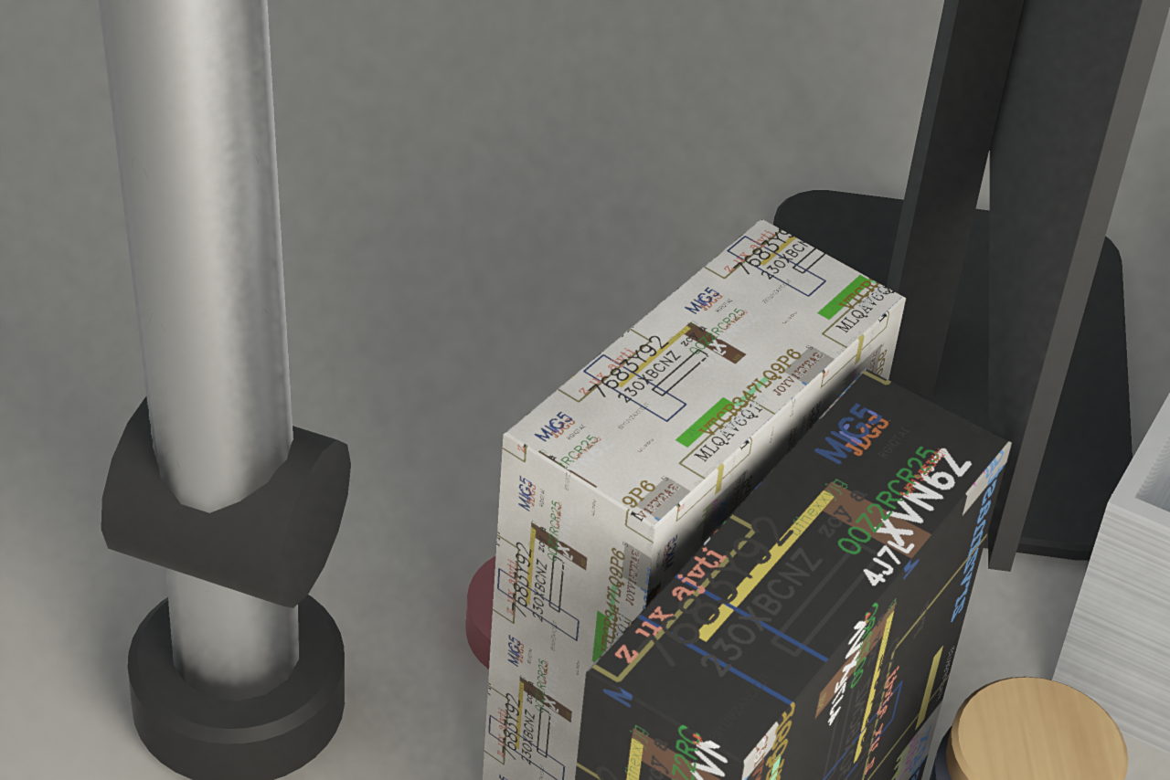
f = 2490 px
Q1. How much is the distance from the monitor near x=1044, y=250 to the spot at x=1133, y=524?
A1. ~150 mm

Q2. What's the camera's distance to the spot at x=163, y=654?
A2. ~967 mm

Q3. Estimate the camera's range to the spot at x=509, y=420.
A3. ~1118 mm

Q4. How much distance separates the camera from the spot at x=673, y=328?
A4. ~860 mm

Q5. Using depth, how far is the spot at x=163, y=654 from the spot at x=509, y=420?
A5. ~218 mm

